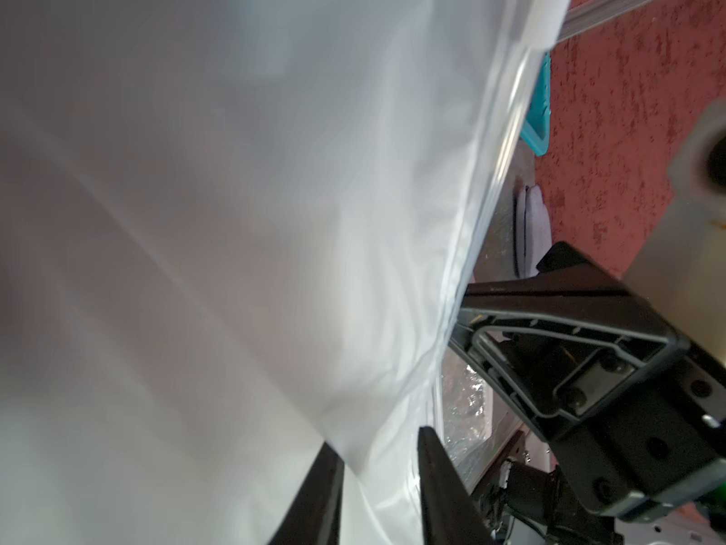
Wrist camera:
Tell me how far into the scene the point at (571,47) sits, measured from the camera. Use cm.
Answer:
62.8
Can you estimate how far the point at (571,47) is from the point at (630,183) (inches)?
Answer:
12.1
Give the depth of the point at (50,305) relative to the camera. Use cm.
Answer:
12.4
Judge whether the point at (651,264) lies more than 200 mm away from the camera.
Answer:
no
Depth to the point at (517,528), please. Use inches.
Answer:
16.3
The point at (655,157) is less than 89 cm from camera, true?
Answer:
yes
